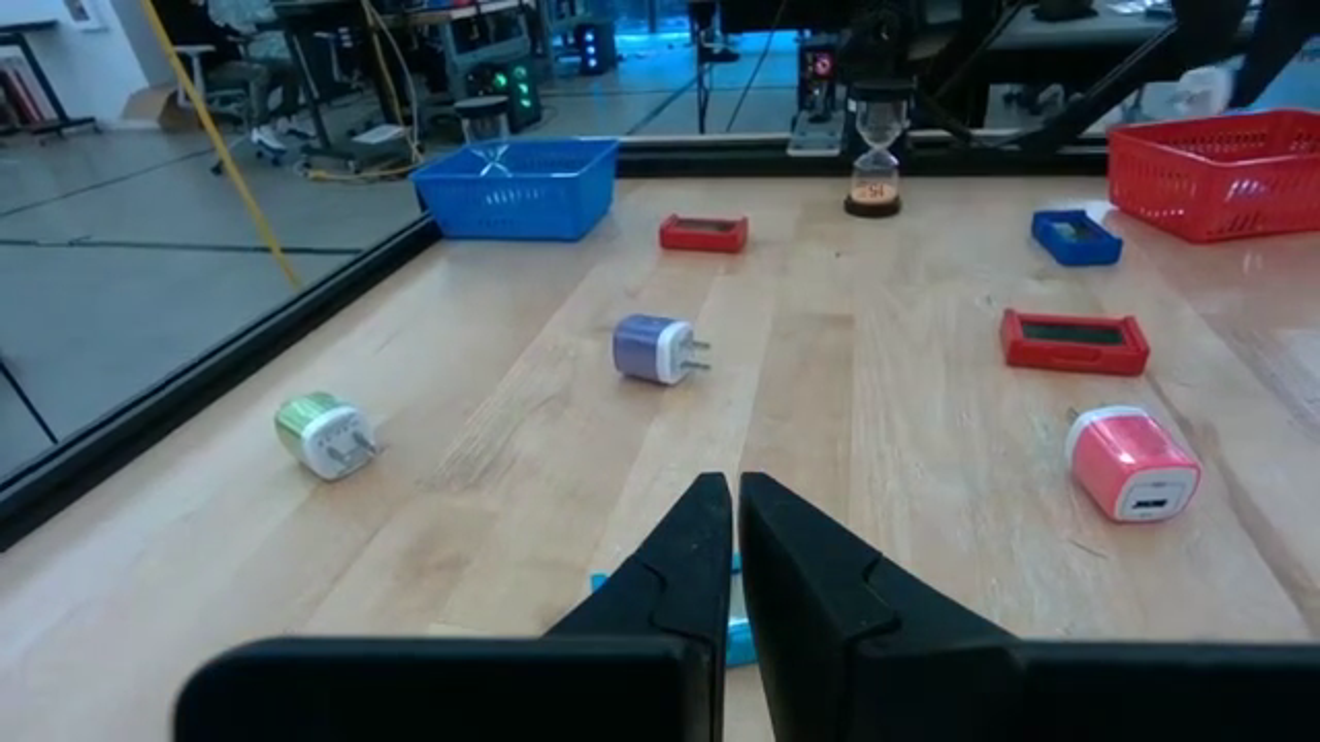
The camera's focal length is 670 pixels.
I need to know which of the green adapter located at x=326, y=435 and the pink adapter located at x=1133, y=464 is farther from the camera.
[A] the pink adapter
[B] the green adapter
B
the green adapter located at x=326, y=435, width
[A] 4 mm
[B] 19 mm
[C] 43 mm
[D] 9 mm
C
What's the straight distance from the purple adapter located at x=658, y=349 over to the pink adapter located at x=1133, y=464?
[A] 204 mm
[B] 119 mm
A
